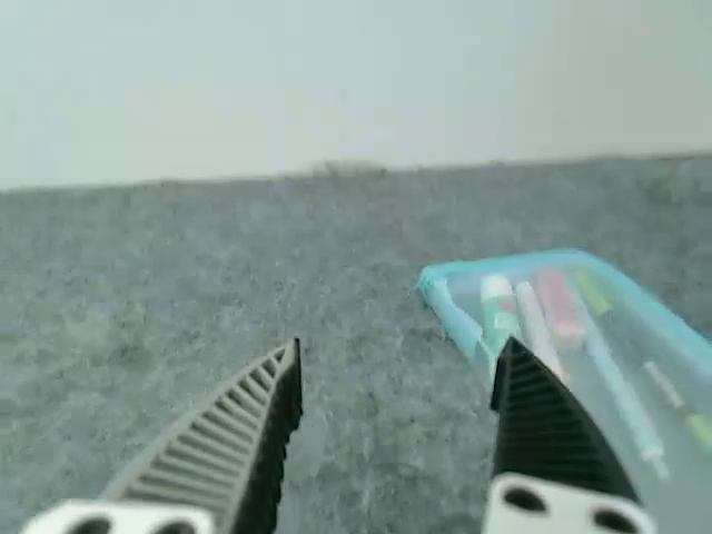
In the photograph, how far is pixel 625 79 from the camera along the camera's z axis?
0.43m

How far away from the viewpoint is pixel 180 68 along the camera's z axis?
401 mm

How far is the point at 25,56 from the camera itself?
1.253ft

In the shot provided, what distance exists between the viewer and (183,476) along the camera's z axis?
8.1 centimetres

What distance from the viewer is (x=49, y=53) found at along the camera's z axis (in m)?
0.38

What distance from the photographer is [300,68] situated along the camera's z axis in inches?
16.21

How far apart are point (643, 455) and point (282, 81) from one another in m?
0.35

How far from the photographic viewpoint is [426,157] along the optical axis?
1.505 ft

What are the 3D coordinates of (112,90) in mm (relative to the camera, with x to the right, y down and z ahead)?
(-187, -141, 402)

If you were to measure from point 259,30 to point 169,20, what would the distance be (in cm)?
6.7

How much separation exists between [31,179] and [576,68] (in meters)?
0.47

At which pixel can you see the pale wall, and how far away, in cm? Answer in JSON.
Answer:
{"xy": [335, 78], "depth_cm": 41.8}

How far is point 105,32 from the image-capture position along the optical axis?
384 mm

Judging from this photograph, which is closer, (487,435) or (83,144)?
(487,435)

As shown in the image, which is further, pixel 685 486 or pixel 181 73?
pixel 181 73

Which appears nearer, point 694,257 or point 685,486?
point 685,486

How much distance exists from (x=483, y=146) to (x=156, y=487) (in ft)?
1.42

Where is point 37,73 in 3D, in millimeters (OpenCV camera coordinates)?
(-240, -149, 390)
